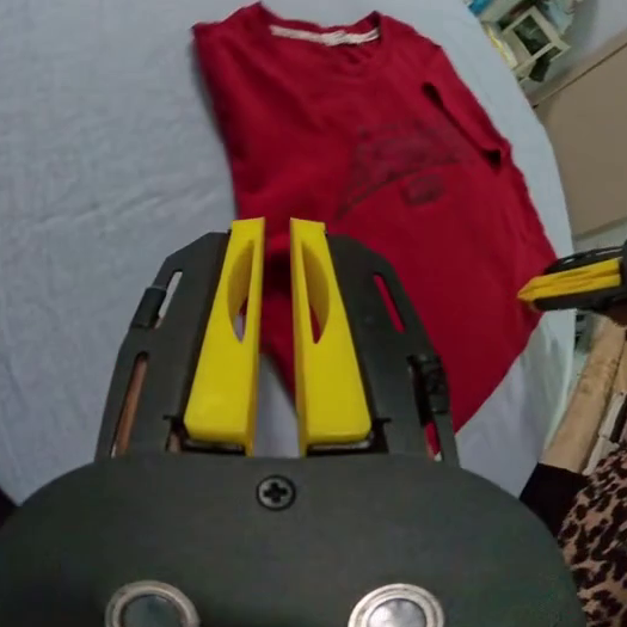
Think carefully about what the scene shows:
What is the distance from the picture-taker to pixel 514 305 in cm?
37.0

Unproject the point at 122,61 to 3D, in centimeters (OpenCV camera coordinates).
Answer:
(-15.2, -19.4, 18.8)

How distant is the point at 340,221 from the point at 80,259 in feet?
0.640

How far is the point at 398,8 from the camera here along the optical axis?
14.67 inches

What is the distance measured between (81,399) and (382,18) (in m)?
0.511

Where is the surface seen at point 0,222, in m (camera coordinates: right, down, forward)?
(-0.198, -0.045, 0.150)

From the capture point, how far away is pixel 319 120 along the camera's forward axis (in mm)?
262

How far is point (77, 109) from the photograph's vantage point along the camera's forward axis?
17.3 cm

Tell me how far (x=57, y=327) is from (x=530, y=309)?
479 mm

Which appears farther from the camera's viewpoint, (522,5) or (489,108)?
(522,5)

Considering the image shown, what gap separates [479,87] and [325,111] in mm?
358

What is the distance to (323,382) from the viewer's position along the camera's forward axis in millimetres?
77

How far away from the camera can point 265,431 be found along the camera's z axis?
0.740 feet

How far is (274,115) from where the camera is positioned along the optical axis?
240 millimetres

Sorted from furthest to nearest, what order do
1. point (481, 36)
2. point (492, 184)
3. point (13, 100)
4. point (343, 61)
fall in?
point (481, 36) → point (492, 184) → point (343, 61) → point (13, 100)

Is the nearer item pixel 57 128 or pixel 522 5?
pixel 57 128

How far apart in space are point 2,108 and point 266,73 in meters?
0.221

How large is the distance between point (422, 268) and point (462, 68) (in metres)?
0.387

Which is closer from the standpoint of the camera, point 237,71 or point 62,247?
point 62,247

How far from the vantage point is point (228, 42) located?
0.217 m

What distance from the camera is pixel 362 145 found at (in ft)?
0.942

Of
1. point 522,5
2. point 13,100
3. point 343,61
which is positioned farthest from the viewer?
point 522,5

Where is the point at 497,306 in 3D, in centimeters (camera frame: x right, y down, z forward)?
(20.5, 0.1, 35.4)
